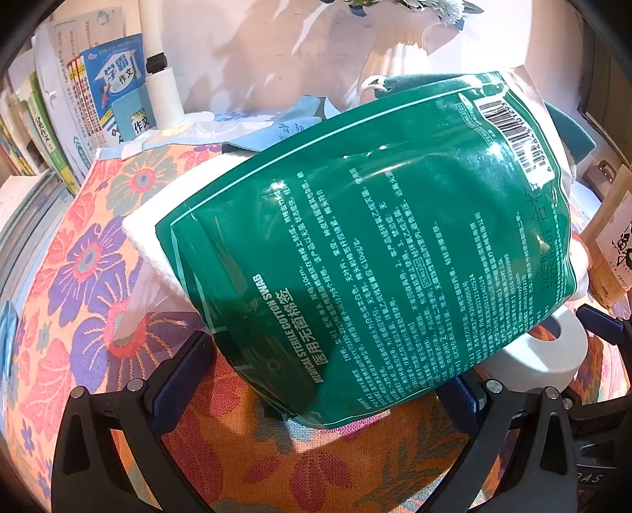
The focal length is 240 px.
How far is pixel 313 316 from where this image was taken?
5.6 cm

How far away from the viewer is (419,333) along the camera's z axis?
0.056 meters

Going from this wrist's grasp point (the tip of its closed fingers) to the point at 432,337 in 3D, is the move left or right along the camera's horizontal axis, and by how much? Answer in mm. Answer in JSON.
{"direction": "right", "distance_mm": 31}

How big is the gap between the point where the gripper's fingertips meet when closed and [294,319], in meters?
0.078

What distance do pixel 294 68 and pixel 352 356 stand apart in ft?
1.283

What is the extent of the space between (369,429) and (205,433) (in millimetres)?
71

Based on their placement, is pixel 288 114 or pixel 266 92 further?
pixel 266 92

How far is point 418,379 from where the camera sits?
0.205ft

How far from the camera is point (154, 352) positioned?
99 millimetres

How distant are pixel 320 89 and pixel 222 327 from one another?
1.254ft

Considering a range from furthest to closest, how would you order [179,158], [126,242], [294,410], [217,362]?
[179,158]
[126,242]
[217,362]
[294,410]

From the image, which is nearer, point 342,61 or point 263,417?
point 263,417

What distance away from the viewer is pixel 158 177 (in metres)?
0.192

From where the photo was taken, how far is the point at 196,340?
9.1 cm

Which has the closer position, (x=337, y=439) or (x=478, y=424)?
(x=478, y=424)

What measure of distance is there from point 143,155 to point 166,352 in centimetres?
24.4

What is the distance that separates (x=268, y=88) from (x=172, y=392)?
1.323ft

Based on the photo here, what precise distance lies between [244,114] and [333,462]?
1.368 feet

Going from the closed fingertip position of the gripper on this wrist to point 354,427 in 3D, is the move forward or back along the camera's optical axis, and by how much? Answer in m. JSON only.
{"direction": "back", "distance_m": 0.046}

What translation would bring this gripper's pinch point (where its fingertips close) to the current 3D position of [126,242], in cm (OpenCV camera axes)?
(-14.4, -5.2, 1.5)

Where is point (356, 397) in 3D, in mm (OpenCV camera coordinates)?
(13, 41, 66)

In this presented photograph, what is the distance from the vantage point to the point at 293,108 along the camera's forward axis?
0.177 meters

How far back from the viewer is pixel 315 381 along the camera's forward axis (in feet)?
0.207

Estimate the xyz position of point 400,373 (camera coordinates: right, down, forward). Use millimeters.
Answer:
(25, 31, 61)

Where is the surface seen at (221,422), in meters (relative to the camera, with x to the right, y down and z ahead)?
(-0.040, 0.069, 0.083)

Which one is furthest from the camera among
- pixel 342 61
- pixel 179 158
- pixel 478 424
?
pixel 342 61

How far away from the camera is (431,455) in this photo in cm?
7.2
